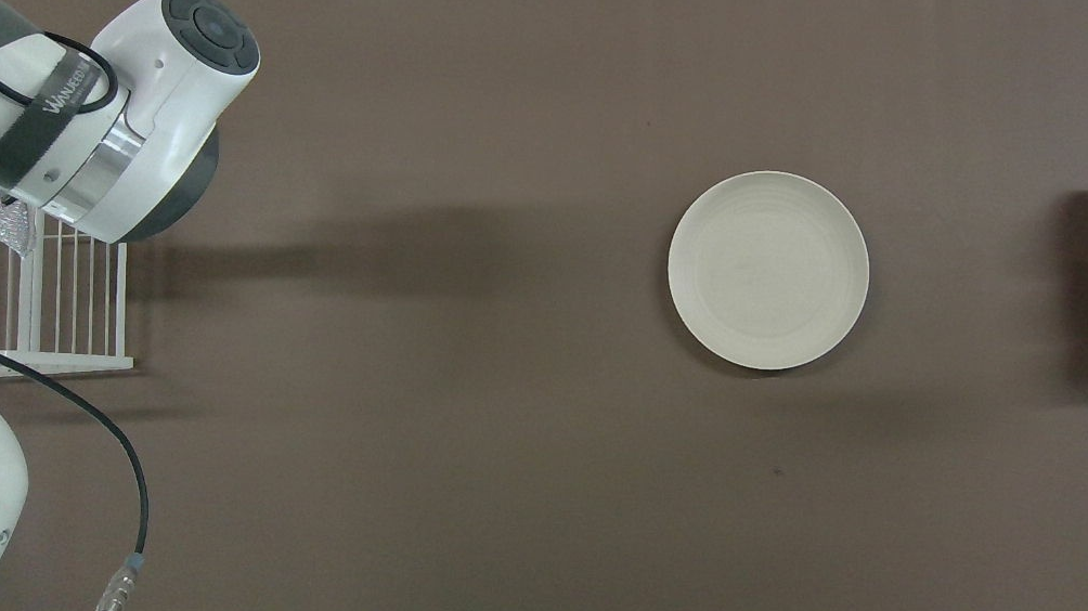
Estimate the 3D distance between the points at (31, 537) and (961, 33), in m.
1.21
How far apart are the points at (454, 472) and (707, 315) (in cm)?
33.5
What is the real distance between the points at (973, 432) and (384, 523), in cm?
66.9
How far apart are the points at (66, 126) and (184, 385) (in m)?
0.48
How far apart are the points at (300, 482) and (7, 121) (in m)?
0.51
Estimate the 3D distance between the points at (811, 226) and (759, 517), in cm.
33.5
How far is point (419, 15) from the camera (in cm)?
89.3
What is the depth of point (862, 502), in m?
0.83
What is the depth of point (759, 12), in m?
0.89
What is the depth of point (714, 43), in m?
0.89
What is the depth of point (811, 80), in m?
0.89
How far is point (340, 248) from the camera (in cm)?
85.7
